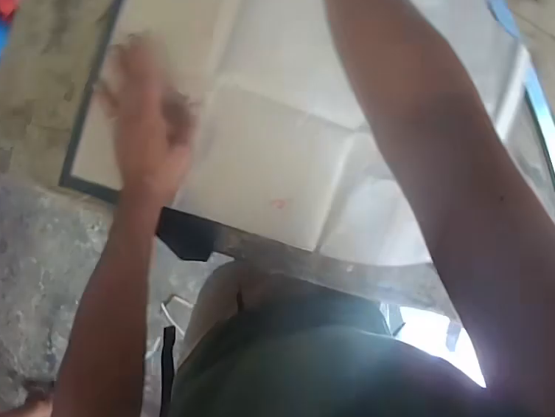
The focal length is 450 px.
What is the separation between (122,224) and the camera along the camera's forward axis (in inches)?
17.29

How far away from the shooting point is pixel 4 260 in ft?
4.74

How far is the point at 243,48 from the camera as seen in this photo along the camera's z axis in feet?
1.61

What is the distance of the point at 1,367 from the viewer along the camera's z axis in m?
1.56

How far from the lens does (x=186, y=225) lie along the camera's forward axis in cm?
53.2

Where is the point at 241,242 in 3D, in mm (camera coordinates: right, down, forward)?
(-43, 41, 542)

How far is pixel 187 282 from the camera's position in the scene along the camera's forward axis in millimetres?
1489

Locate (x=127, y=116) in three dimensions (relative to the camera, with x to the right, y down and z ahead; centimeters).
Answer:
(-15.7, -9.6, 44.9)

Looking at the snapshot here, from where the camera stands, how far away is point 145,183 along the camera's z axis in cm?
44.2

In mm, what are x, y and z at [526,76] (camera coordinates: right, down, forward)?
(348, -175, 539)

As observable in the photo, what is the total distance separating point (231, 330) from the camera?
597mm

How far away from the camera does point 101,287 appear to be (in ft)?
1.35
